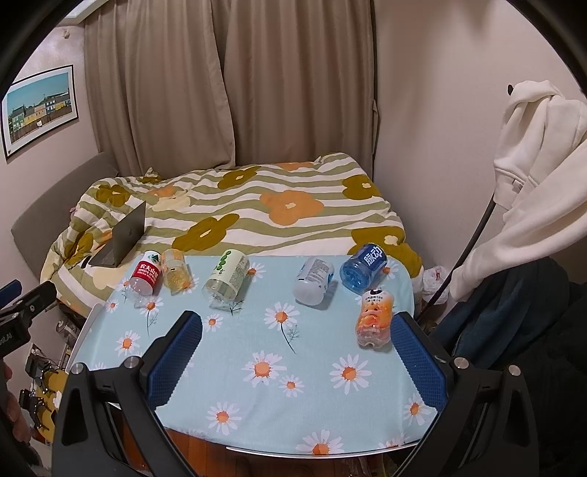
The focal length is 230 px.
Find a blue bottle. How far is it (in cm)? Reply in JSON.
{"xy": [363, 268], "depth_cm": 39.1}
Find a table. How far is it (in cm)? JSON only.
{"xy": [257, 411], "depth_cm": 26.2}
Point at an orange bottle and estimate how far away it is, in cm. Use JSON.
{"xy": [374, 317], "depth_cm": 31.3}
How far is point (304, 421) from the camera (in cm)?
24.8
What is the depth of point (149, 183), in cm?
142.7
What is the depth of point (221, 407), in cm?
26.4
